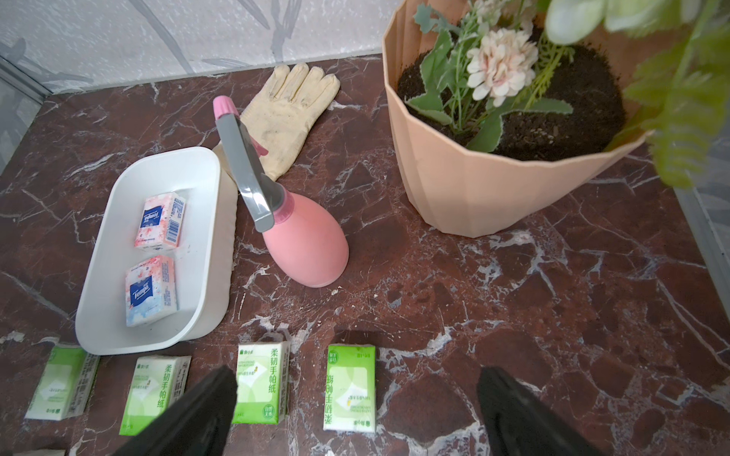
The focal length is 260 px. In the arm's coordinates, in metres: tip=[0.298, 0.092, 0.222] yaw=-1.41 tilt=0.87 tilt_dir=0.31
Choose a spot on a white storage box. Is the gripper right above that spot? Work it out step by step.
White storage box: at (98, 316)
Where the gripper would land: (391, 354)
Gap right in the image ≈ -0.354 m
Gap up in the image ≈ 0.037 m
Image right, in the arm's axes = (cos(yaw), sin(yaw)) = (cos(-1.41), sin(-1.41)) = (0.160, -0.987)
Image up, in the arm's axes = (-sin(yaw), cos(yaw)) = (0.987, 0.160)
Move = gap right × image right + gap up × image up = -0.354 × (0.160, -0.987) + 0.037 × (0.987, 0.160) = (-0.020, 0.355) m
Target = tip + move = (0.298, 0.092) + (-0.020, 0.355) = (0.278, 0.447) m
Distance to move = √((-0.020)² + 0.355²) = 0.356 m
Lined up (within 0.02 m)? 0.356 ≥ 0.02, so no
